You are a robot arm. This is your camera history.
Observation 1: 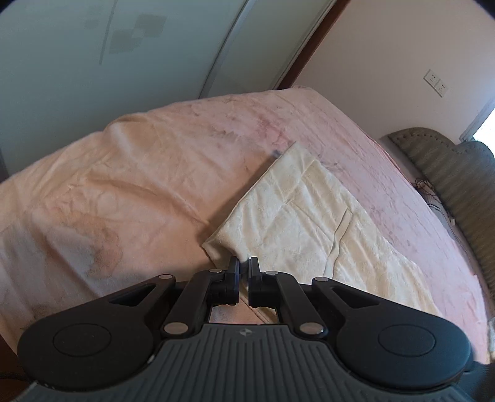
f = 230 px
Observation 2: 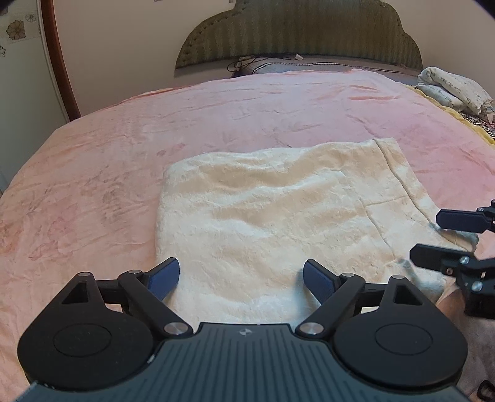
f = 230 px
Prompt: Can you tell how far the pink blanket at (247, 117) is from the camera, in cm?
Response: 41.1

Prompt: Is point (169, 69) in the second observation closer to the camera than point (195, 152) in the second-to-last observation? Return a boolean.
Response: false

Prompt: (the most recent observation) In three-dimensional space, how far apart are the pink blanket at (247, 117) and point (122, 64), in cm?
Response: 127.5

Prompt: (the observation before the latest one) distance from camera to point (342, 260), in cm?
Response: 23.3

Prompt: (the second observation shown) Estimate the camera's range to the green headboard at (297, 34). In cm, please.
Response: 116.5

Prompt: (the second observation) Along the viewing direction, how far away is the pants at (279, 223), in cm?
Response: 18.7

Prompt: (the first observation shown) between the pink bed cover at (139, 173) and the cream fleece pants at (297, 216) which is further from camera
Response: cream fleece pants

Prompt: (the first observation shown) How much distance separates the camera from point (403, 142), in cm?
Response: 120.5

